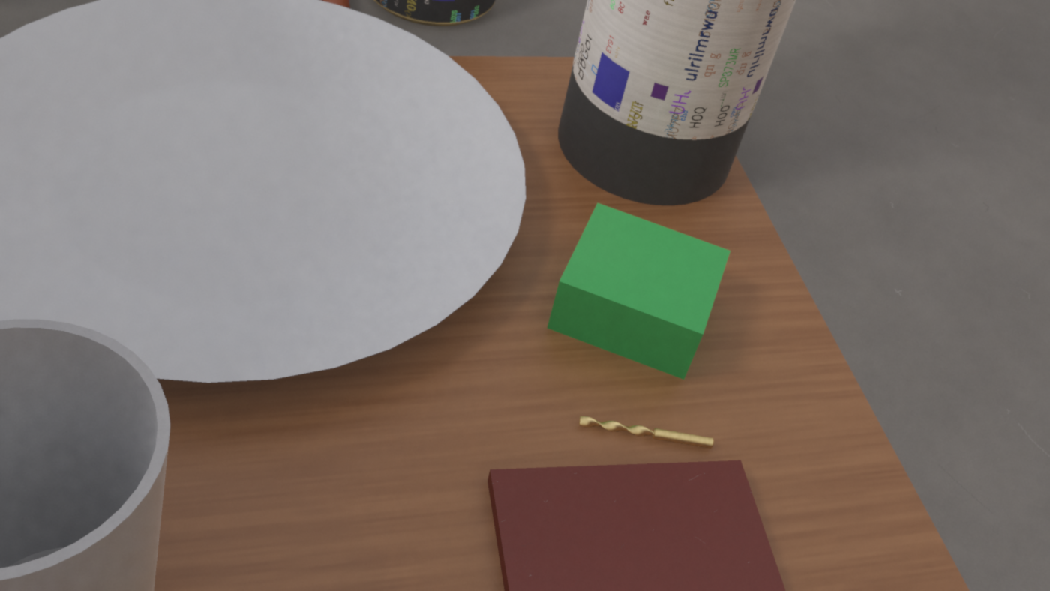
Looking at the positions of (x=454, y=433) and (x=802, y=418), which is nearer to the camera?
(x=454, y=433)

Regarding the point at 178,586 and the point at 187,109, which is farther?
the point at 187,109

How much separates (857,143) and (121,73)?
37.1 centimetres

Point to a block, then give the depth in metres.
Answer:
[638, 290], 0.436 metres

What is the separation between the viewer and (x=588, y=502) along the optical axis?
15.28 inches

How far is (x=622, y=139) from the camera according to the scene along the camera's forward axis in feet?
1.63

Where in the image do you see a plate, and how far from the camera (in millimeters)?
(246, 183), 477 millimeters

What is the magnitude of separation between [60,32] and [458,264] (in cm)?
22.4

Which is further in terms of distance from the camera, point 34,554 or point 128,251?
point 128,251

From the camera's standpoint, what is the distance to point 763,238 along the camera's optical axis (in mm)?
515

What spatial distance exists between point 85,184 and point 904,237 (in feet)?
1.23

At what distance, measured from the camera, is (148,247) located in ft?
1.45

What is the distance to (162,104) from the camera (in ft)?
1.65

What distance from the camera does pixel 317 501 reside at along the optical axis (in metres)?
0.38

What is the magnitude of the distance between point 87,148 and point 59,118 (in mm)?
21

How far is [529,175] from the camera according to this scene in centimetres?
51.8

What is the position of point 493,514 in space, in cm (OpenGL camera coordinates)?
(-1.1, -7.7, -38.6)

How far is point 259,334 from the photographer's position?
410 mm

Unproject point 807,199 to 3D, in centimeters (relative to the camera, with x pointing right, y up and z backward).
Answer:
(13.9, 4.7, -54.2)
